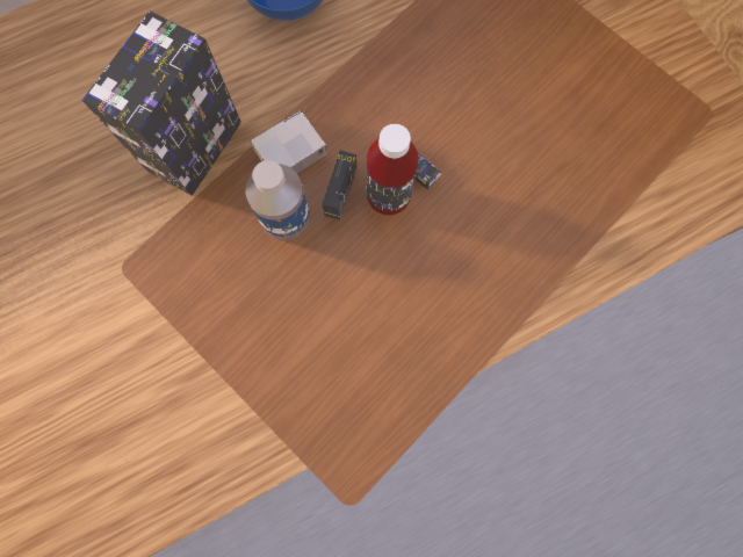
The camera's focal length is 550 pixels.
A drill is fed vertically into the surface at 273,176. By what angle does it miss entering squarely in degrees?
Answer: About 1°
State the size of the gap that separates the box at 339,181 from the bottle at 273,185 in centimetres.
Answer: About 2 cm
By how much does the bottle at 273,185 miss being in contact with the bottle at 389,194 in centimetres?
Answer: About 7 cm
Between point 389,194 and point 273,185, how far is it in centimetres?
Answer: About 13 cm
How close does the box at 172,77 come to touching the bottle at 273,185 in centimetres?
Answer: About 8 cm
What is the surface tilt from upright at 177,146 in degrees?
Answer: About 0°
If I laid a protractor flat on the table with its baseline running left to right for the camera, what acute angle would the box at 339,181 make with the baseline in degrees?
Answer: About 74°
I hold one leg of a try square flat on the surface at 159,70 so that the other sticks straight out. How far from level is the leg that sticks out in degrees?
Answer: About 90°
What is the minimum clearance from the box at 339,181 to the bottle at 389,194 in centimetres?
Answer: About 2 cm
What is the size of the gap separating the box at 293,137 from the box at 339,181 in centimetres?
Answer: About 2 cm
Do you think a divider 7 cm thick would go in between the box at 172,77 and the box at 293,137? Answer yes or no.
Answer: No
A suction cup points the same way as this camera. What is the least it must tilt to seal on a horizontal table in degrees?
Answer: About 13°
